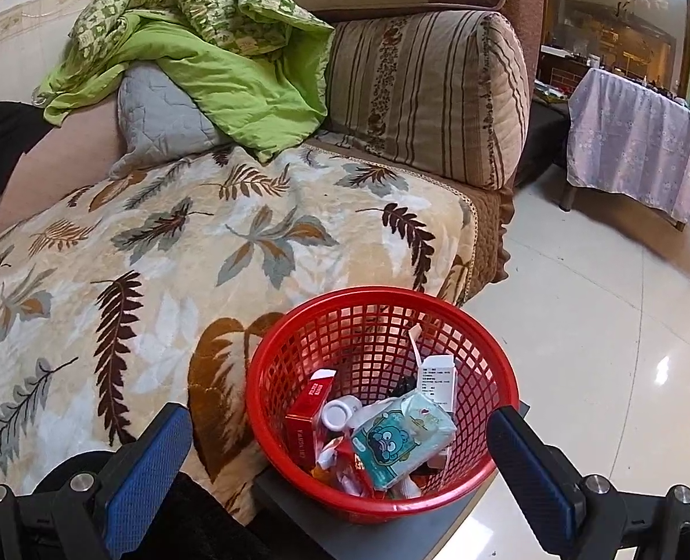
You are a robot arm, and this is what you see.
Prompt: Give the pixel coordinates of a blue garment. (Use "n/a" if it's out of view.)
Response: n/a

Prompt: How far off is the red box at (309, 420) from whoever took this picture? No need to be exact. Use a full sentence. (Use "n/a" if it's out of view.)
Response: The red box at (309, 420) lies at roughly 27 centimetres from the camera.

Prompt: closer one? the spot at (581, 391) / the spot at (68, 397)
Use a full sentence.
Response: Of the two, the spot at (581, 391) and the spot at (68, 397), the one nearest the camera is the spot at (68, 397).

